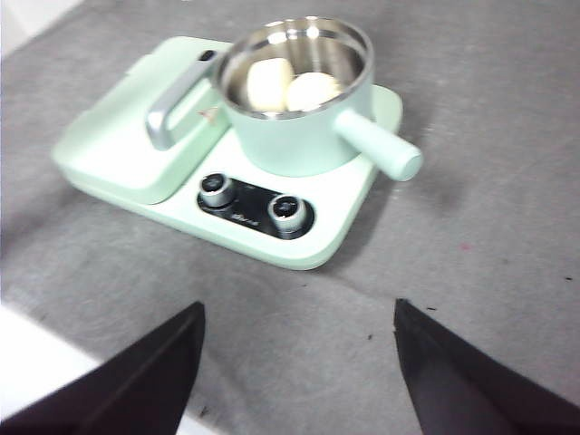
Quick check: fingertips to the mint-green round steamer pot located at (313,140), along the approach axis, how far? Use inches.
11.0

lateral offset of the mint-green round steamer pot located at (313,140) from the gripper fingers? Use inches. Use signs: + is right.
+0.6

